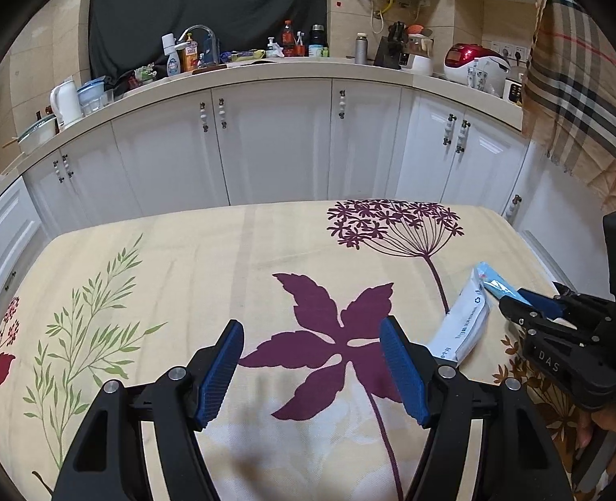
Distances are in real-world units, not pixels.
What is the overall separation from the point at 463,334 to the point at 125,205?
3.997 ft

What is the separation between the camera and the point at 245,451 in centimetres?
10.4

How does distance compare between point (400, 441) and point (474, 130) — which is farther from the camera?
point (474, 130)

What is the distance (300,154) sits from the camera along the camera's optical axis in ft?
3.092

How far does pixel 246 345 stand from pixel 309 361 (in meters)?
0.045

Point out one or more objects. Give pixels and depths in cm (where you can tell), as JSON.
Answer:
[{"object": "cluttered counter", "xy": [267, 67], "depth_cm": 66.3}, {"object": "plaid cloth", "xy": [577, 92]}, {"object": "blue wrapper", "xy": [492, 279], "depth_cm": 18.6}, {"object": "grey wrapper", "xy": [464, 325], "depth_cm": 13.3}]

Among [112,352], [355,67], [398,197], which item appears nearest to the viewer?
[112,352]

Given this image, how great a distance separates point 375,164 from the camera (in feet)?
3.393

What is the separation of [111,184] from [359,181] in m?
1.133

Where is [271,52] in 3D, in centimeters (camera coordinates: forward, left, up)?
(103.8, 20.6, 110.2)

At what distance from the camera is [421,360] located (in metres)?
0.080

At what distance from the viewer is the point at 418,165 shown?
3.008 ft

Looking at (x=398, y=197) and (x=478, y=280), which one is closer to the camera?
(x=478, y=280)

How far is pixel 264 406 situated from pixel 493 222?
1.103ft

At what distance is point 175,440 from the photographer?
0.142 feet

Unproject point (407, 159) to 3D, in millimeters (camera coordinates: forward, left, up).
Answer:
(985, -442, 410)

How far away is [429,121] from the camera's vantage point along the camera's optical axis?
2.511 feet

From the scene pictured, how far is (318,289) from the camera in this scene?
7.64 inches
